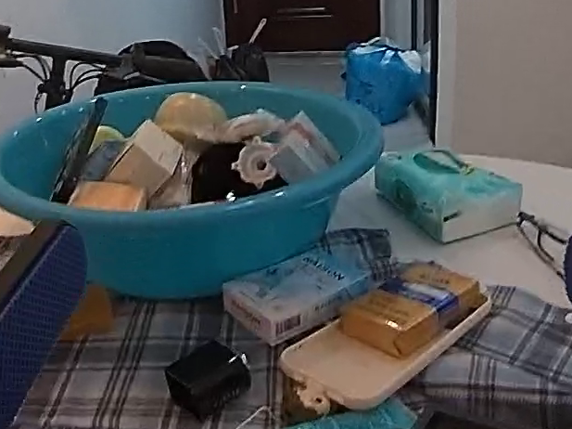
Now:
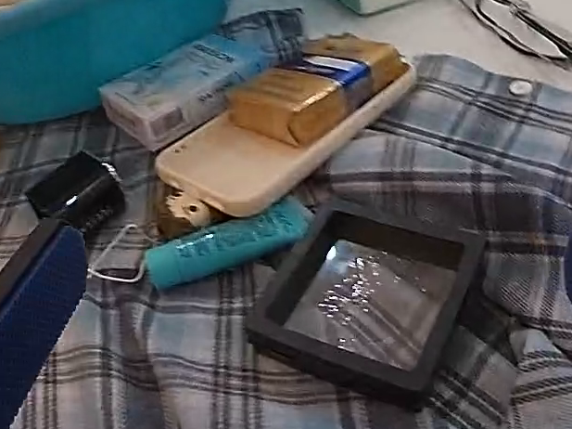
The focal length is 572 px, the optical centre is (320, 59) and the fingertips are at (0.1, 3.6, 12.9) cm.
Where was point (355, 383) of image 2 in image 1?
out of view
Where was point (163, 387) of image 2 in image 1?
out of view
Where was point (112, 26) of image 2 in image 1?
[239, 235]
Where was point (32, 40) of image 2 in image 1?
[167, 236]
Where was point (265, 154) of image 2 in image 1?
[374, 362]
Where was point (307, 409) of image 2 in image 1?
out of view
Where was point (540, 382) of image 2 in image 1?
out of view
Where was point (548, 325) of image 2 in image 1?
out of view
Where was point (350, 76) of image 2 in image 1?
[442, 304]
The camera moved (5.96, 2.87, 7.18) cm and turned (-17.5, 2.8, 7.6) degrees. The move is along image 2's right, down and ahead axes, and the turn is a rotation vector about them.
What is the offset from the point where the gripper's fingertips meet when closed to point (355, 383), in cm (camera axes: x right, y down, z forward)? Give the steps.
Match in image 1: out of view, so can't triangulate
Depth by eye ≈ 17.1 cm
Right of the camera ≈ 1.2 cm
Down from the camera ≈ 11.0 cm
From the fingertips = (right, down, depth) - fingertips = (1.2, 11.0, 17.1) - (0.1, 3.6, 12.9) = (1.1, 7.4, 4.2) cm
If I closed now, would that point be between the fingertips? no
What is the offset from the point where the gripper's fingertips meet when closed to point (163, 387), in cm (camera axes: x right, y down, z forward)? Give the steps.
Match in image 1: out of view, so can't triangulate
Depth by eye ≈ 17.5 cm
Right of the camera ≈ -5.6 cm
Down from the camera ≈ 11.7 cm
From the fingertips = (right, down, depth) - fingertips = (-5.6, 11.7, 17.5) - (0.1, 3.6, 12.9) = (-5.7, 8.1, 4.6) cm
If I closed now, would that point be between the fingertips? no
